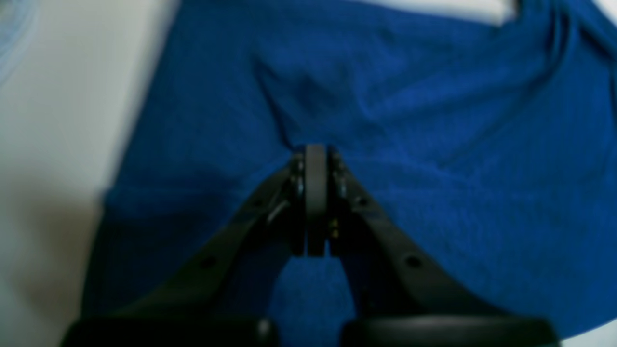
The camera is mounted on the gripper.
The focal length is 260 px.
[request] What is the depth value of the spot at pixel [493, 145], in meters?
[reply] 0.224
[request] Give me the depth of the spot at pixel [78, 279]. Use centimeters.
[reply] 19.5
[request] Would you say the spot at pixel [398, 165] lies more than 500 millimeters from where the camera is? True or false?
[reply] false
